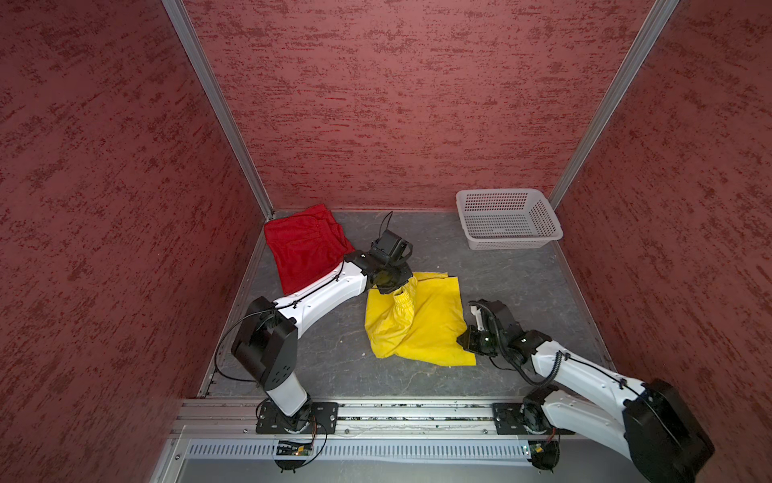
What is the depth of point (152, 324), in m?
0.679
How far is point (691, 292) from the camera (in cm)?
66.3
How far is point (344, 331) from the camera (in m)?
0.906
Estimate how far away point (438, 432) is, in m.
0.743
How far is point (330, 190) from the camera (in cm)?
119.4
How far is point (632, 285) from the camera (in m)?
0.823
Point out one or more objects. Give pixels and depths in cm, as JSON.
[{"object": "white plastic laundry basket", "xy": [524, 219], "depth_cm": 121.2}, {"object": "aluminium front rail", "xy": [197, 417], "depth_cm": 76.2}, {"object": "white slotted cable duct", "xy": [323, 452], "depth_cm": 71.2}]
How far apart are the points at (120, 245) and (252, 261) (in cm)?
54.3
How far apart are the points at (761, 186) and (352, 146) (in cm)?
98.9
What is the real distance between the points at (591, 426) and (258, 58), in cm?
117.2
